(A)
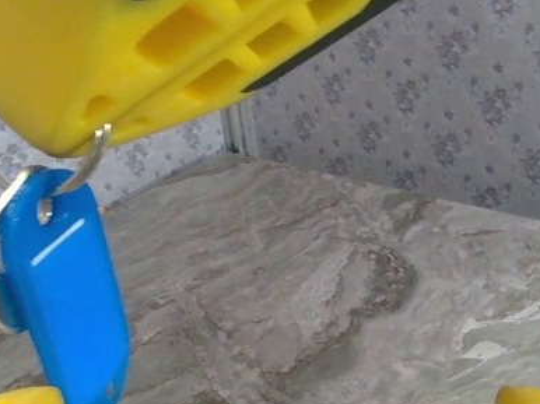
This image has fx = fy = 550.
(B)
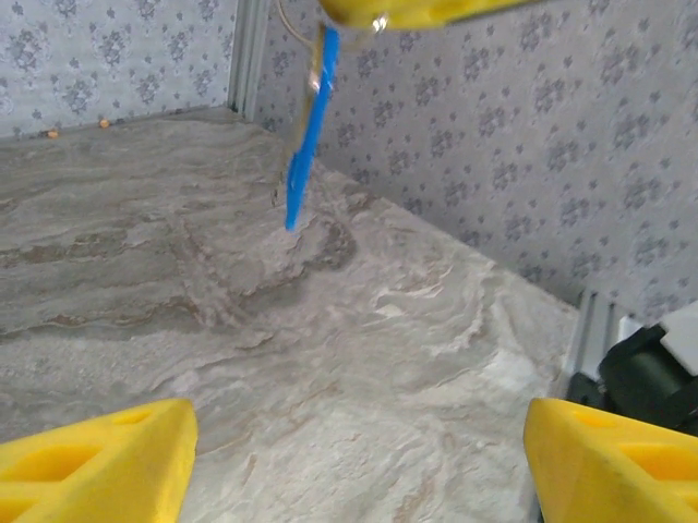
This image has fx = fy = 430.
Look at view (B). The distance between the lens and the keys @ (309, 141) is 9cm.
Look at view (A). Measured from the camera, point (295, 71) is 83cm away.
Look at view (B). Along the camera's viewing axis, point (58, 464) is 7cm out.
